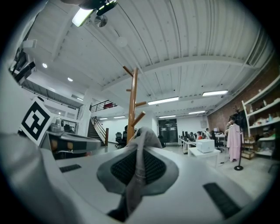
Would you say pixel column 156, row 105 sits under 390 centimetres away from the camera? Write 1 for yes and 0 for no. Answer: 1
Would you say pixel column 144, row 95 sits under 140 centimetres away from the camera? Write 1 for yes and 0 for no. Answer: 0
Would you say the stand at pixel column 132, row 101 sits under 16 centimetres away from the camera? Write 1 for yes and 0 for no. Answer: 0
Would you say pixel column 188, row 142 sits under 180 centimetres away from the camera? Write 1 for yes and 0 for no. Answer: 0
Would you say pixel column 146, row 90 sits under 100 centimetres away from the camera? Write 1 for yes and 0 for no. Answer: 0
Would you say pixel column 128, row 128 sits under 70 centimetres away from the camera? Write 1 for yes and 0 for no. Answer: 1
